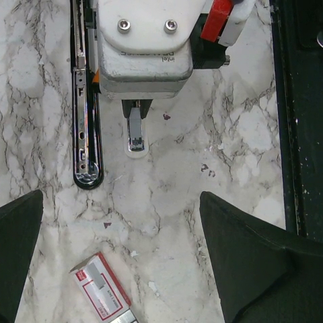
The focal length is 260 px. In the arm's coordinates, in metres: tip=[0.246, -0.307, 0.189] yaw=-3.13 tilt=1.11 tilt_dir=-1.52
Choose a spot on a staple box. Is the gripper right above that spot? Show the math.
Staple box: pixel (100, 293)
Spot straight below the gripper: (138, 213)
Offset right in the image ≈ -0.040 m
Offset up in the image ≈ -0.086 m
Image right, in the arm's axes = (cos(yaw), sin(yaw)) = (cos(-3.13), sin(-3.13)) = (-1.000, -0.012)
Image up, in the arm's axes = (-sin(yaw), cos(yaw)) = (0.012, -1.000)
Move = offset right * image right + offset up * image up = -0.040 * (-1.000, -0.012) + (-0.086) * (0.012, -1.000) = (0.039, 0.086) m
Goal = tip + move = (0.246, -0.307) + (0.039, 0.086) = (0.285, -0.221) m
Length of the move = sqrt(0.039^2 + 0.086^2) = 0.094 m
Lined up (within 0.02 m)? 0.094 >= 0.02, so no
